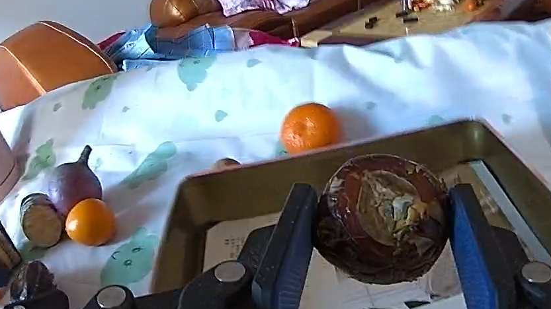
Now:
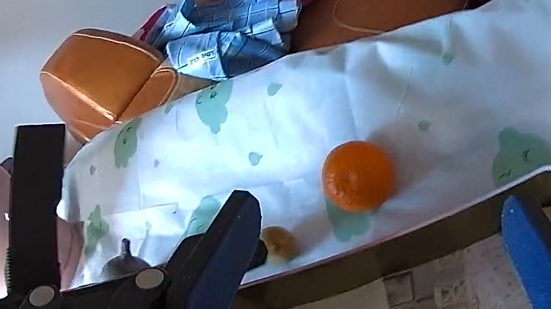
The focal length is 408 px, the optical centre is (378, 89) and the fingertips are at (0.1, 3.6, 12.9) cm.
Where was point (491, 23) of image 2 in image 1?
[434, 43]
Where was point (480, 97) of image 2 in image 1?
[418, 91]
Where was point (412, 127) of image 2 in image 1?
[360, 105]
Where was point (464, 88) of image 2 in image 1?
[406, 84]
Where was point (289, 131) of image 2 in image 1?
[257, 97]
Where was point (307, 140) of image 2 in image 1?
[271, 106]
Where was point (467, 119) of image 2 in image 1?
[405, 105]
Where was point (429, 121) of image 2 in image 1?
[375, 102]
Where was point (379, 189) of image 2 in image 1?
[328, 138]
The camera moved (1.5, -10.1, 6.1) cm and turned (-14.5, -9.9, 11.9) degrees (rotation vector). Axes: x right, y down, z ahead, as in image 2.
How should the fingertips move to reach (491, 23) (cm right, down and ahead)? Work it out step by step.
In image 1: (434, 43)
Lens distortion: small
With the camera's turn undone = (434, 43) rotated by (14.5, 9.9, -11.9) degrees = (491, -91)
Shift in y = -91 - 23 = -114 px
Pixels from centre = -91 - 89 = -180 px
Depth = (focal length * move down - pixels from centre * move ahead) / shift = (408 * (-10.1) - (-180) * 6.1) / (-114) = (-4120.8 - (-1098)) / (-114) = -3022.8 / (-114) = 26.5 cm
Right of the camera: about 7.6 cm
Down from the camera: about -4.5 cm
Offset = (right, down, depth) - fingertips = (7.6, -4.5, 26.5) - (0.1, 3.6, 12.9) = (7.5, -8.1, 13.6) cm
If I closed now, would that point be between the fingertips? no
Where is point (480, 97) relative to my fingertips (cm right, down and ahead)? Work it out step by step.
In image 1: (418, 91)
Lens distortion: small
With the camera's turn undone = (418, 91) rotated by (14.5, 9.9, -11.9) degrees = (482, -32)
Shift in y = -32 - 97 = -129 px
Pixels from centre = -32 - 89 = -121 px
Depth = (focal length * move down - pixels from centre * move ahead) / shift = (408 * (-10.1) - (-121) * 6.1) / (-129) = (-4120.8 - (-738.1)) / (-129) = -3382.7 / (-129) = 26.2 cm
Right of the camera: about 6.7 cm
Down from the camera: about 0.5 cm
Offset = (right, down, depth) - fingertips = (6.7, 0.5, 26.2) - (0.1, 3.6, 12.9) = (6.6, -3.1, 13.3) cm
If I closed now, would that point be between the fingertips? no
